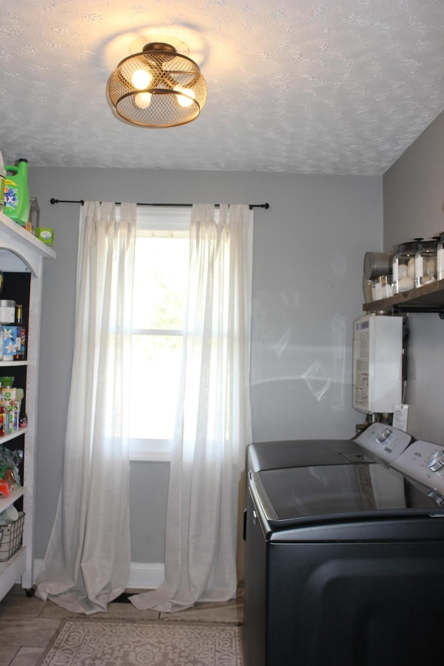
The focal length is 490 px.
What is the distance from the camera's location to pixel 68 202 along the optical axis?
291 centimetres

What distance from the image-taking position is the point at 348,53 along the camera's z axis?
174 cm

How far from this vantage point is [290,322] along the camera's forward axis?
2873 mm

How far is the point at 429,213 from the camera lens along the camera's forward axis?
227 centimetres

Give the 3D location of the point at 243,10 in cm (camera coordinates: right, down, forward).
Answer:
(7, -102, 154)

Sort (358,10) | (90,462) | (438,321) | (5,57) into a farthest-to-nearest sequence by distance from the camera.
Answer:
(90,462), (438,321), (5,57), (358,10)

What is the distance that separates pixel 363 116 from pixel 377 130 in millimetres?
154

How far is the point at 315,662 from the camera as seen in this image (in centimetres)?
122

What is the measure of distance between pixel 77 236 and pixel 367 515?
2310 millimetres

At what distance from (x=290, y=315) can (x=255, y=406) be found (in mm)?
574

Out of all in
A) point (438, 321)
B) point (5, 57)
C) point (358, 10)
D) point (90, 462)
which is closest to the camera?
point (358, 10)

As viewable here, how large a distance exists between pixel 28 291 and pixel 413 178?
213 centimetres

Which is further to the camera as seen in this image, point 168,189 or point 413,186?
point 168,189

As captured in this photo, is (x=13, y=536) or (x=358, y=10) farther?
(x=13, y=536)

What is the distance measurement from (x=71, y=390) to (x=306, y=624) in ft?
6.24

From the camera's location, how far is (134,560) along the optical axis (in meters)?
2.81

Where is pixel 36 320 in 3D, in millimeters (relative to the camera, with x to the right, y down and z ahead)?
(-1042, -68, 2740)

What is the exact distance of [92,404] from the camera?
9.06ft

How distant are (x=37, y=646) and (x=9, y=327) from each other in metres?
1.51

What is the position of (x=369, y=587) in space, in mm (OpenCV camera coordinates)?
(374, 646, 1237)

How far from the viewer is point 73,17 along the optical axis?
1.59 metres

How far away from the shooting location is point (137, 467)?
2.85 metres
